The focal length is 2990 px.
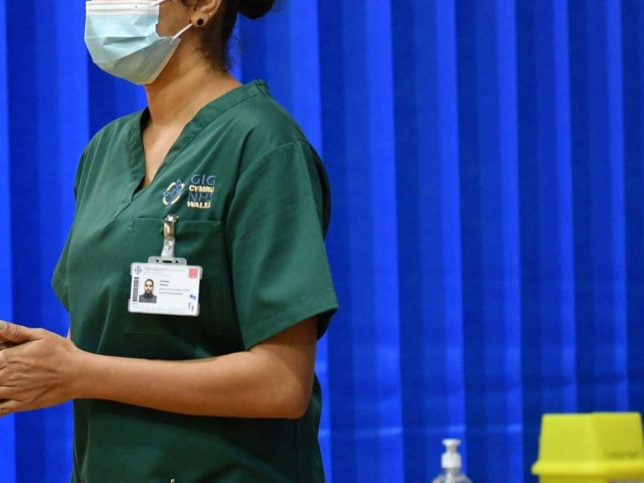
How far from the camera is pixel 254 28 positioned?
5832 millimetres

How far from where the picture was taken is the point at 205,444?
298 centimetres

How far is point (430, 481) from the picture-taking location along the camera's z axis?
5.98 meters

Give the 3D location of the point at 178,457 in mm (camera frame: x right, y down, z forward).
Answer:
(-142, 215, 2975)

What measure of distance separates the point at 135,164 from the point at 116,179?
0.09 ft

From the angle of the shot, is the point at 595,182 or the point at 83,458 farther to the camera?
the point at 595,182

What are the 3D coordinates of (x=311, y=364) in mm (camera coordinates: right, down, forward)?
(-11, 124, 3025)

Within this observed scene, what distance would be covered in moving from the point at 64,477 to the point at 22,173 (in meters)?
0.57

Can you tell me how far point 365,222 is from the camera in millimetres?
5897

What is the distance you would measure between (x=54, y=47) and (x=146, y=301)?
2.64 meters

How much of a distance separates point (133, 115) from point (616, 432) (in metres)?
2.59

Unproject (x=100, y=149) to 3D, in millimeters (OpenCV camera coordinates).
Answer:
(-253, -105, 3416)

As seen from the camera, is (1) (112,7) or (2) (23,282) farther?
(2) (23,282)

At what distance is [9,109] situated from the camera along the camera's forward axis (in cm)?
548

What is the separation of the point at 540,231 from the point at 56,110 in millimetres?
1177

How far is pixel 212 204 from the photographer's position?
302cm

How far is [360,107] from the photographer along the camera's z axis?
19.4 ft

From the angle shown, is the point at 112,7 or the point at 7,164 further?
the point at 7,164

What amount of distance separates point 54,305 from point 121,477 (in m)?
2.54

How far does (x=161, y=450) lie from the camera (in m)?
2.98

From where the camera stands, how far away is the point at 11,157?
5.51 m
